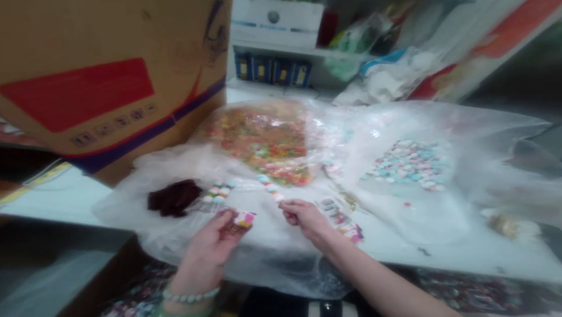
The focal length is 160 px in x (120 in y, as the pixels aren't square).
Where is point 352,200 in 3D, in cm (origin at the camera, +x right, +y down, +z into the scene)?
(22.3, 17.5, 49.9)

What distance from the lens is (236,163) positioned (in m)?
0.53

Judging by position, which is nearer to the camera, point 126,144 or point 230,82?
point 126,144

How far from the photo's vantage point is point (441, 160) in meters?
0.63

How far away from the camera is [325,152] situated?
59.4 centimetres

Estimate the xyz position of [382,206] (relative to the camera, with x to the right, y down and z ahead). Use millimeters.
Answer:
(318, 200, 495)

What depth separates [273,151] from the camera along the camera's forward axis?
0.63 meters

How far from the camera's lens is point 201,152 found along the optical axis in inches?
20.31

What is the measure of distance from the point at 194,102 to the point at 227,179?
0.37 metres

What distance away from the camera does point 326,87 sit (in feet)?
4.10

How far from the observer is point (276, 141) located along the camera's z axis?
69.1 cm

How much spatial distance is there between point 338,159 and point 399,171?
270 mm

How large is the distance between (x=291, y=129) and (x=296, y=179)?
31.0cm

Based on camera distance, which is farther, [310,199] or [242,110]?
[242,110]

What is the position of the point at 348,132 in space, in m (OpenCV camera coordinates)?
(0.250, -0.124, 0.621)

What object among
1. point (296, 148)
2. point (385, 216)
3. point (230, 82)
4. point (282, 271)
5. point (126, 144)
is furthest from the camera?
point (230, 82)

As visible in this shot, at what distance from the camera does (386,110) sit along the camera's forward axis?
63.7 centimetres

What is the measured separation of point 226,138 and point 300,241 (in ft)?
1.73

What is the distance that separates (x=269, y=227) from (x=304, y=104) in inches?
26.18

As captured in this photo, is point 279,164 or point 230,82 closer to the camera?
point 279,164

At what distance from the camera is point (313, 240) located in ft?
0.98

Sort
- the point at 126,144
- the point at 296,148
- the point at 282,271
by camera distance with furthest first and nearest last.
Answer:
the point at 296,148, the point at 126,144, the point at 282,271

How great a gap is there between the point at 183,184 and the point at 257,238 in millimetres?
260
